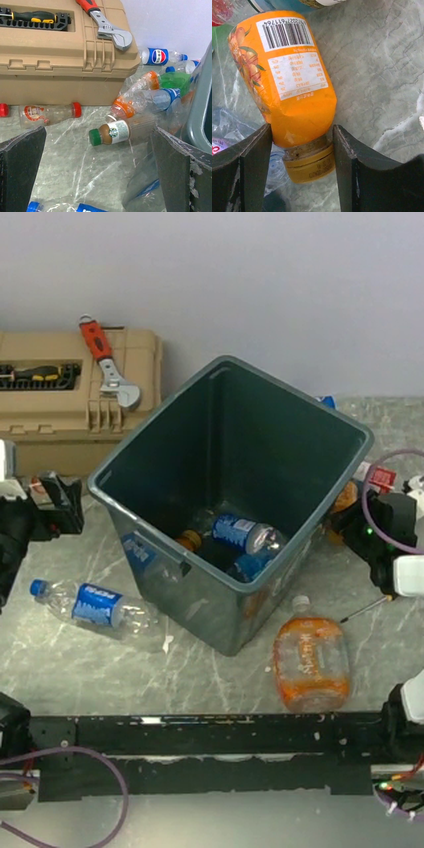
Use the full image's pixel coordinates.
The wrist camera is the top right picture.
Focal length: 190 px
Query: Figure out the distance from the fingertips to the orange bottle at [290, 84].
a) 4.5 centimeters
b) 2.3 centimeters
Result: a)
